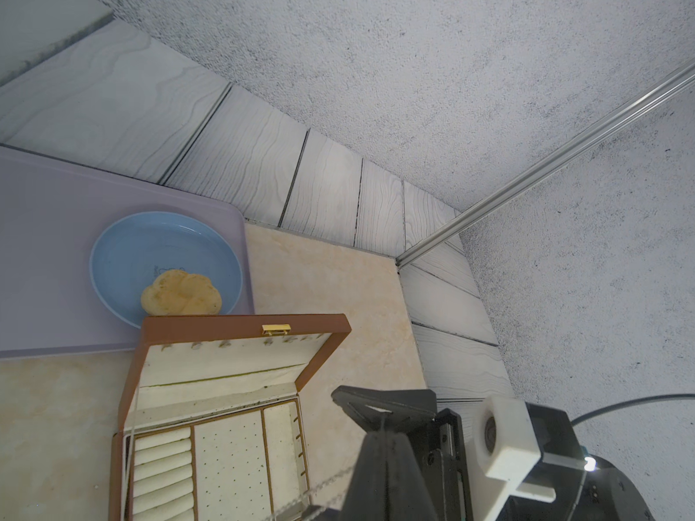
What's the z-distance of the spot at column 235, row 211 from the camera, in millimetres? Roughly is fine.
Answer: 631
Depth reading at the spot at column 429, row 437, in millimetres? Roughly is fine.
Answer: 200
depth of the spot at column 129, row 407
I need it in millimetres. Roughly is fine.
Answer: 340
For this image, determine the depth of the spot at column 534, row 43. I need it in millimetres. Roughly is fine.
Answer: 474
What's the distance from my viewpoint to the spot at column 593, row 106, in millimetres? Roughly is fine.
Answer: 587
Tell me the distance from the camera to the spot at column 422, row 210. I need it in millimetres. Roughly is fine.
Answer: 793
